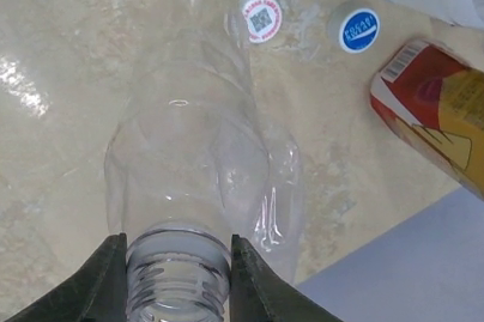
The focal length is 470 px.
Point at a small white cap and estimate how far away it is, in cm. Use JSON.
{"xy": [261, 8], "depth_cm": 28.7}
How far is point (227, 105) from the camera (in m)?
0.166
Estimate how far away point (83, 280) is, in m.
0.103
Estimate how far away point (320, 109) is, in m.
0.345
